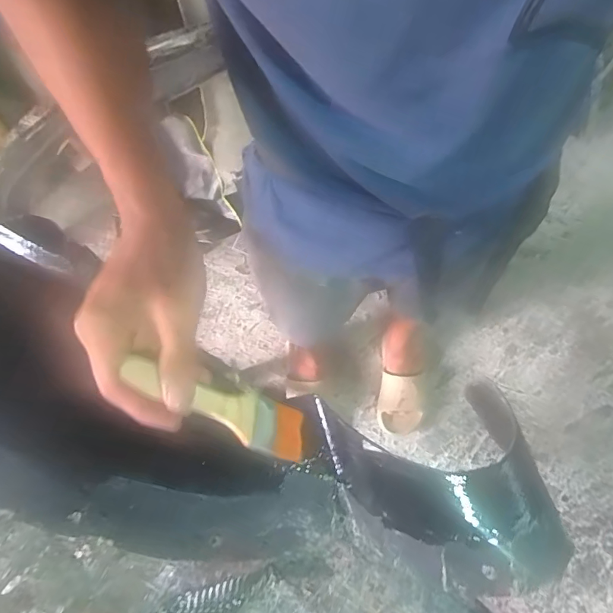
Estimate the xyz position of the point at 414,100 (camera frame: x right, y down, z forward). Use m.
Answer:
(0.068, -0.130, 0.283)

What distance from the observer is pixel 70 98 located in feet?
0.967

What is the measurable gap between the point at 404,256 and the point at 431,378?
81.0 cm

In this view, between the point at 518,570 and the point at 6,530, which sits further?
the point at 6,530

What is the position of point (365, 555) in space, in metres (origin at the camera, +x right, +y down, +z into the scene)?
(0.051, 0.216, 0.388)

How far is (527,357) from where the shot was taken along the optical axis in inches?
48.03

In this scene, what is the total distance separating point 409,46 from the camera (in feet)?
0.797

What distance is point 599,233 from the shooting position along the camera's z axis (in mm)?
1359

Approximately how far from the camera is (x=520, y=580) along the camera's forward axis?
31.1cm

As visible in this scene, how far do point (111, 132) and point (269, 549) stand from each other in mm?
345

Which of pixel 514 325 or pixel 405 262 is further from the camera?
pixel 514 325

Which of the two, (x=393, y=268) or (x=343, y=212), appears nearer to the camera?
(x=343, y=212)

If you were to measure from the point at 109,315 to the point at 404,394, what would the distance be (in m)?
0.944

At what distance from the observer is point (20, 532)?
0.381 m

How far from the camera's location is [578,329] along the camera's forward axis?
125.2 centimetres

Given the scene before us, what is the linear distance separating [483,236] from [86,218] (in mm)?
1330

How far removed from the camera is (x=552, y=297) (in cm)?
129.9

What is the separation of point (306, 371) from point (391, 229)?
734mm

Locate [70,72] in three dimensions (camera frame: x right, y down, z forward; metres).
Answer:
(-0.154, -0.153, 0.293)

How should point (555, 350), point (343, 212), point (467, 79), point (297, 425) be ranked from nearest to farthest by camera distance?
point (467, 79) < point (297, 425) < point (343, 212) < point (555, 350)

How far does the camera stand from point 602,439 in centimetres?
114.1

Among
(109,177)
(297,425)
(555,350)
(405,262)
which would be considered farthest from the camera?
(555,350)

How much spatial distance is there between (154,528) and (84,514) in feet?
0.191
